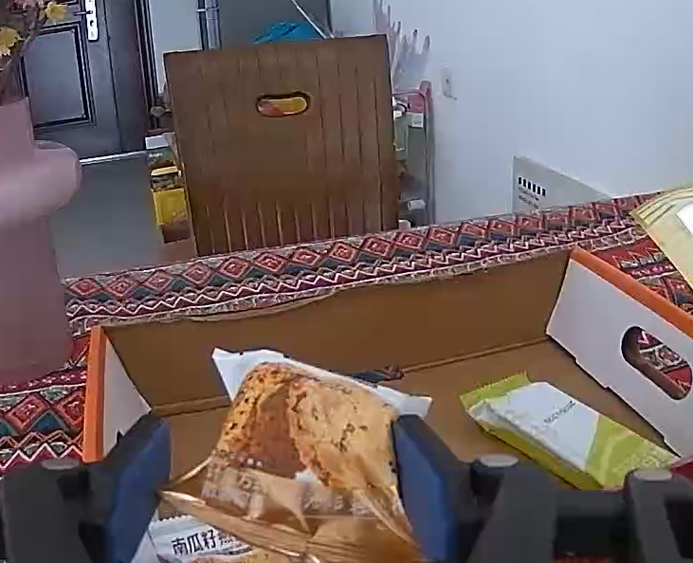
Quick one: depth of the small green-and-white wrapped bar at [562, 427]? I need it in m. A rough figure will do. Digits only.
Answer:
0.37
How far off is the spot at [380, 394] from the spot at [592, 122]? I need it in m. A rough figure will do. Digits only.
Answer:
1.36
